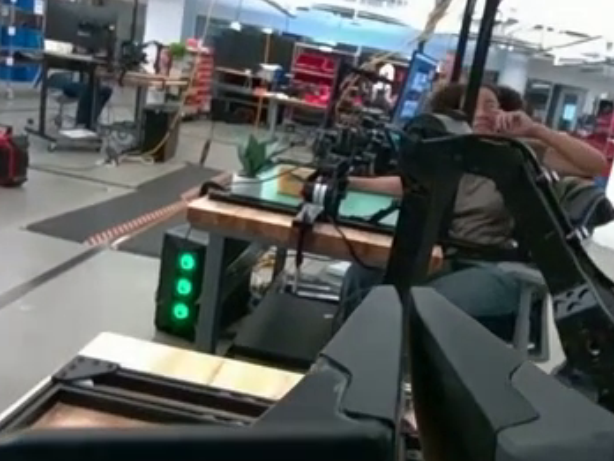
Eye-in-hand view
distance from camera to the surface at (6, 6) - 572 centimeters
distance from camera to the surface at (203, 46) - 575 centimeters
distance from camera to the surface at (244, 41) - 571 centimeters
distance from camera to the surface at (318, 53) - 551 centimeters
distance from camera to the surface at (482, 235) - 151 centimeters
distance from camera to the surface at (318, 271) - 271 centimeters
